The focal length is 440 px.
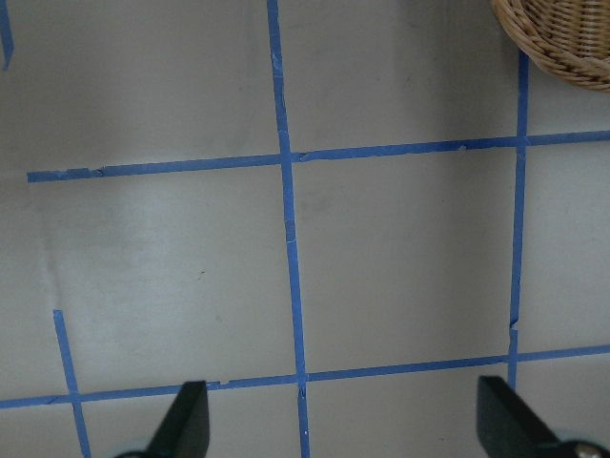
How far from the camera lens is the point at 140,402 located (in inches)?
18.91

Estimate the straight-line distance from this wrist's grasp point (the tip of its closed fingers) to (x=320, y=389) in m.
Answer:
0.350

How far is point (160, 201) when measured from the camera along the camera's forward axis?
43.5 centimetres

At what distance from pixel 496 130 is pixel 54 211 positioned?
44.0 cm

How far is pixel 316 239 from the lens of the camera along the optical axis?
1.481 ft

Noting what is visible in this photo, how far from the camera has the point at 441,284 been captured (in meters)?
0.470

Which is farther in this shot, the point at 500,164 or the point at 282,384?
the point at 282,384

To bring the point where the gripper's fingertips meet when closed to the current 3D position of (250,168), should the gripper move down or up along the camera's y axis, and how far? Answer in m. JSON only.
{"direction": "up", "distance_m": 0.117}

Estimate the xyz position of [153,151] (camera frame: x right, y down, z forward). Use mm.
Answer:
(-146, -74, 424)

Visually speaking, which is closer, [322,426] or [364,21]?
[364,21]

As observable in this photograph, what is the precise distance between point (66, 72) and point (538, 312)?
533 millimetres

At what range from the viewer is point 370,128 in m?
0.430

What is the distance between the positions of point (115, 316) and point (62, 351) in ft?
0.230

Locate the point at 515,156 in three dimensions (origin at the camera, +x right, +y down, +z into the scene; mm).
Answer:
(209, -72, 444)

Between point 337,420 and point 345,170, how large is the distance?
279 millimetres

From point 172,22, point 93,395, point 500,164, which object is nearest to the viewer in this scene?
point 172,22

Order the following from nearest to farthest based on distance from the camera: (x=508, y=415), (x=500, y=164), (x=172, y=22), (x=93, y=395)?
(x=508, y=415) → (x=172, y=22) → (x=500, y=164) → (x=93, y=395)

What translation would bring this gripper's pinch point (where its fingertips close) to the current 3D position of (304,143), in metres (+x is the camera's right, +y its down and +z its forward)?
(-0.014, -0.140, 0.270)

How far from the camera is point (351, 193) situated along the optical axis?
443mm

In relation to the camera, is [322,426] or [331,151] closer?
[331,151]

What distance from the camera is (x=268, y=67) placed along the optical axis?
41.3cm

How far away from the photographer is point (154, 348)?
1.535 feet

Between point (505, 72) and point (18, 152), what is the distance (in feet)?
1.542

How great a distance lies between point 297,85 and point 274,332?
0.827 ft

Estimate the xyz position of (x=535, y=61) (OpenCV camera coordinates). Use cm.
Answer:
(18.4, -13.5, 35.7)

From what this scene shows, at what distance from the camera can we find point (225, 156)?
42.9 centimetres

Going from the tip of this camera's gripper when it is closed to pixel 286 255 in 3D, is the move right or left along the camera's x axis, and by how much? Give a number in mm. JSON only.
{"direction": "left", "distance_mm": 33}
